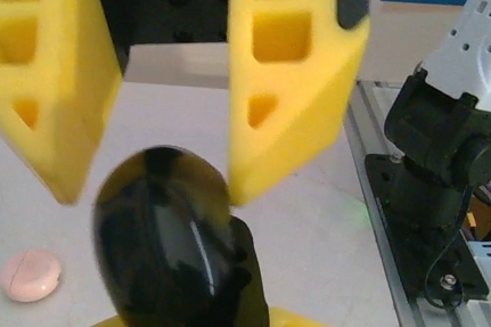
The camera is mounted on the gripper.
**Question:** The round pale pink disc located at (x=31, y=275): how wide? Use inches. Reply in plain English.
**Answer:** For the round pale pink disc located at (x=31, y=275), the width is 1.9 in.

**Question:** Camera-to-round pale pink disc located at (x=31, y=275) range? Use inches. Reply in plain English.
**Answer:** The round pale pink disc located at (x=31, y=275) lies at roughly 14.4 in from the camera.

